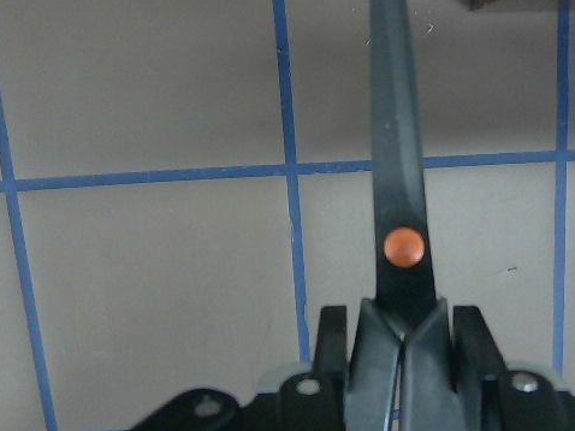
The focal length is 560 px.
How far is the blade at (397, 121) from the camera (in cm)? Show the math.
Physical size ≈ 1.2 cm
Edge pixels: (372, 122), (418, 121)
Size in the image = √((418 - 372)² + (122 - 121)²) = 46 px
Depth = focal length × physical size / size in the image = 560 × 1.2 / 46 = 14.6 cm
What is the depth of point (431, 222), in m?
0.49
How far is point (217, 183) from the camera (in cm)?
48.0
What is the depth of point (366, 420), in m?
0.14
